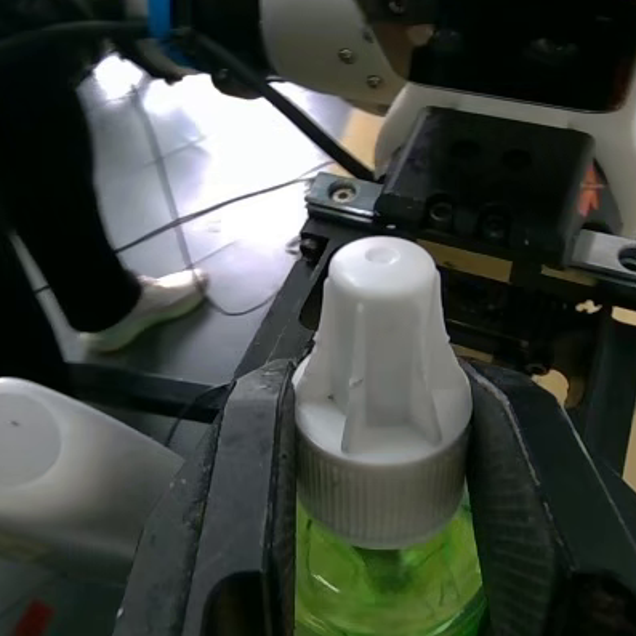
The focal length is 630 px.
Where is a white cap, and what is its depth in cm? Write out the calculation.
Location: (382, 385)
Opposite edges: (376, 237), (389, 548)
Span in pixels = √((389 − 376)² + (548 − 237)²) = 311 px
Physical span ≈ 4.4 cm
Depth = focal length × physical span ÷ span in pixels = 630 × 4.4 ÷ 311 = 8.9 cm
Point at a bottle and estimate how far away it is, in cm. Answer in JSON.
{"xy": [382, 591], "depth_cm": 10.5}
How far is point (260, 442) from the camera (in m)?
0.07
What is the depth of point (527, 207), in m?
0.12
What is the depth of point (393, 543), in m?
0.09
